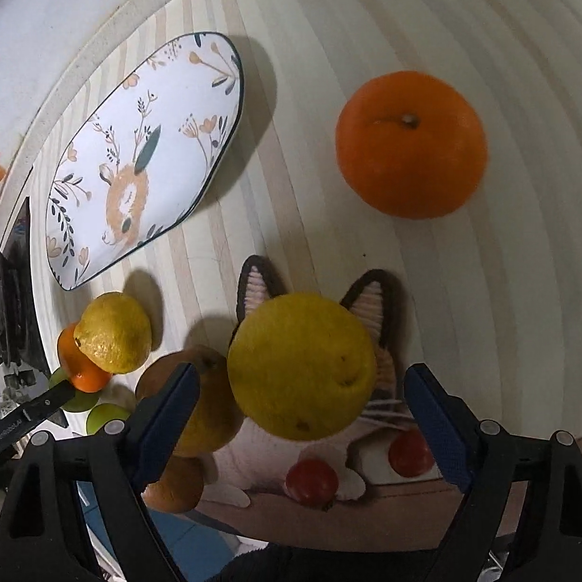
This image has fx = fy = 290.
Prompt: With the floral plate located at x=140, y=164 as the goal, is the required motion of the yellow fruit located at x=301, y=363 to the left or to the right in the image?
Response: Left.

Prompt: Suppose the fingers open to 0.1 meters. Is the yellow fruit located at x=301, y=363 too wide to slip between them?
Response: No.

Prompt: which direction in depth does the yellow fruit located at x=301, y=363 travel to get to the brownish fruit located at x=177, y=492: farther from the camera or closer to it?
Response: Farther.

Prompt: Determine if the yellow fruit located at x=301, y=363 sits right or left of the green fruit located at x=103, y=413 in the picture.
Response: Right.

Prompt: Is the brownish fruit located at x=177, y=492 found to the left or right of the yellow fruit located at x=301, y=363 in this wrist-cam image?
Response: Left.

